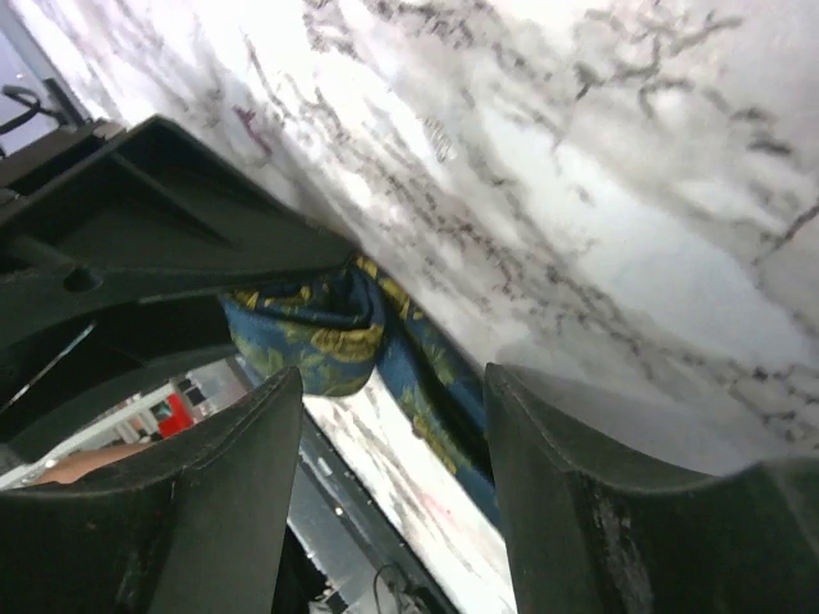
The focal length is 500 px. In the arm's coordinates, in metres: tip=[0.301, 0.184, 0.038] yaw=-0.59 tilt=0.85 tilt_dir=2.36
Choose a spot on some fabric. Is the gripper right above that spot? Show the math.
Fabric: at (339, 325)
Where the gripper would land: (453, 334)
Error right in the picture: about -0.027 m
Error up in the picture: about 0.001 m
Picture right, in the arm's axes = (cos(yaw), sin(yaw)) = (cos(-0.59), sin(-0.59)) = (0.831, -0.556)
Picture up, in the arm's axes = (-sin(yaw), cos(yaw)) = (0.556, 0.831)
Move = error right * picture right + error up * picture up = -0.027 * (0.831, -0.556) + 0.001 * (0.556, 0.831) = (-0.022, 0.016) m
Target = tip + move = (0.301, 0.184) + (-0.022, 0.016) = (0.279, 0.200) m
Distance to move = sqrt((-0.022)^2 + 0.016^2) = 0.027 m
Lined up (within 0.02 m)? 0.027 >= 0.02, so no
